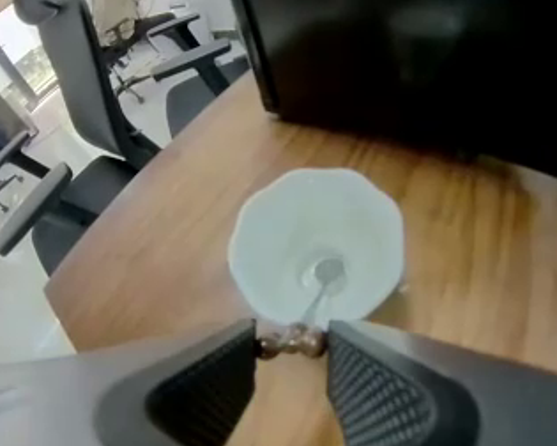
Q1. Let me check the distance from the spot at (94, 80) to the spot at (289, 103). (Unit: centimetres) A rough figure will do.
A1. approximately 53 cm

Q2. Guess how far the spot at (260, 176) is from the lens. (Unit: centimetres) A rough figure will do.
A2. approximately 31 cm

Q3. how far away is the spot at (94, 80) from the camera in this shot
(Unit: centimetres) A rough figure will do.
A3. approximately 51 cm

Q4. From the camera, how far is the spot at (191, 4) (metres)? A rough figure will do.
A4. approximately 2.20 m

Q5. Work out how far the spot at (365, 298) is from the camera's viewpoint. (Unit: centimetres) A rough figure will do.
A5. approximately 14 cm

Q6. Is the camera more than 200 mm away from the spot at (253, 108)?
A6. yes

